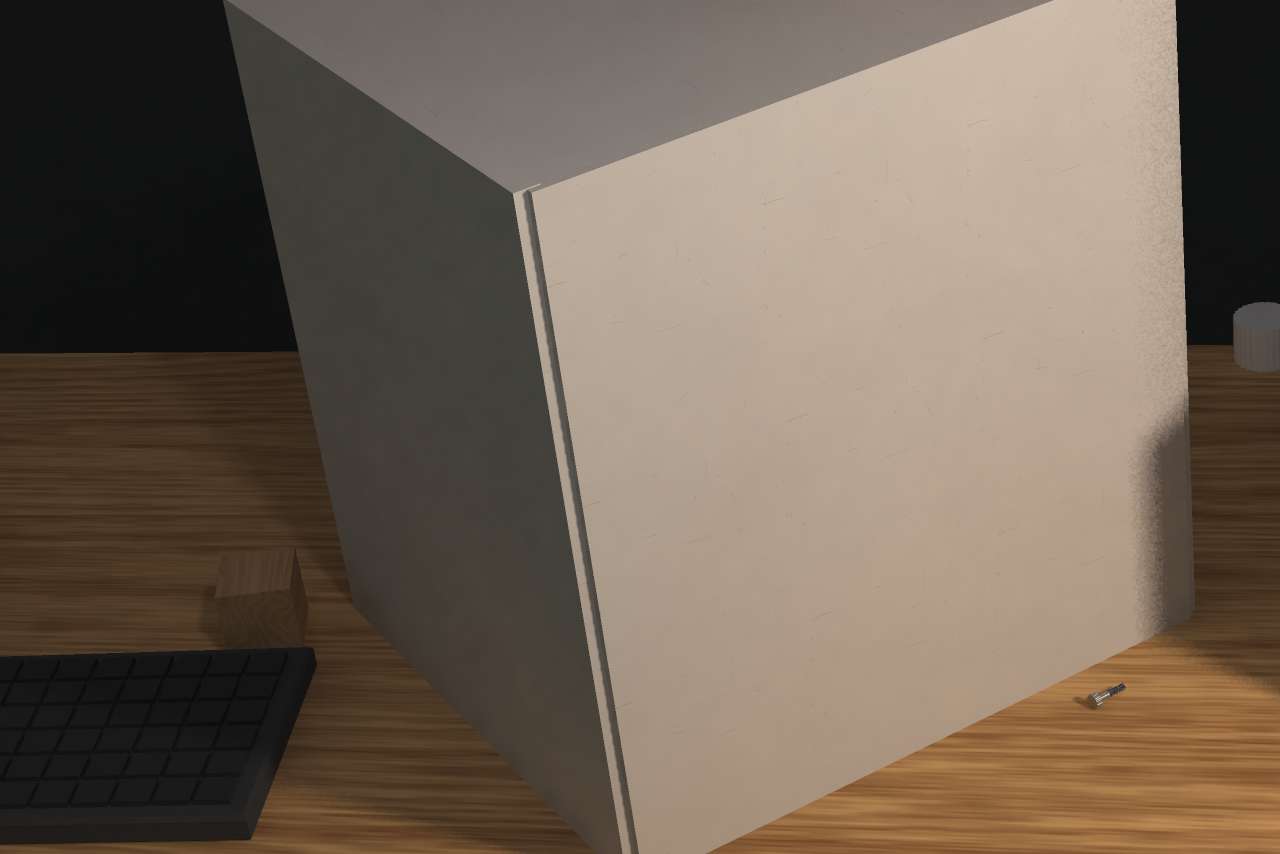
Operator: What's the distance from my viewpoint to the bolt at x=1098, y=699 in inches? Just the number.
Robot: 48.7
Operator: From where the camera is, is the spot at pixel x=0, y=698 the more distant one compared to the spot at pixel x=704, y=413? (yes/no)
Robot: yes
Operator: which is deeper the spot at pixel x=83, y=311 or the spot at pixel x=1002, y=486
Robot: spot at pixel x=83, y=311
Operator: The spot at pixel x=1098, y=336: more than 100 inches from the lens or not? (yes/no)
Robot: no
Operator: What distance is the spot at pixel x=570, y=690 from the camera at in inches? Just the number.
Robot: 45.4
Operator: What depth does the camera see the spot at pixel x=497, y=605 at in inches? Just the number.
Robot: 47.1
Operator: Distance, the spot at pixel x=83, y=311 to the bolt at x=1098, y=699 in inches? Just the number.
Robot: 38.0
Operator: What's the length of the vector from the spot at pixel x=570, y=690 to the spot at pixel x=704, y=413 in inches? Just the number.
Robot: 5.4
